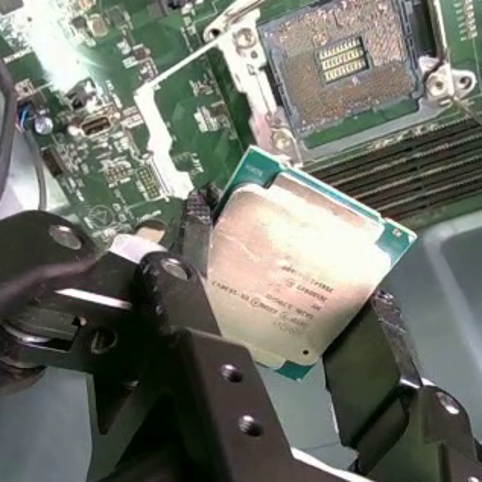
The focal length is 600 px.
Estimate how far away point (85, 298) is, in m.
0.104
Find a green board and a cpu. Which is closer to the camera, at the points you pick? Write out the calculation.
Green board: at (213, 139), depth: about 27.6 cm
Cpu: at (304, 277), depth: about 14.5 cm
Compare the depths: 14.5 < 27.6
Answer: cpu
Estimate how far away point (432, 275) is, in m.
0.271
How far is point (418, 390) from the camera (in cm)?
12.5
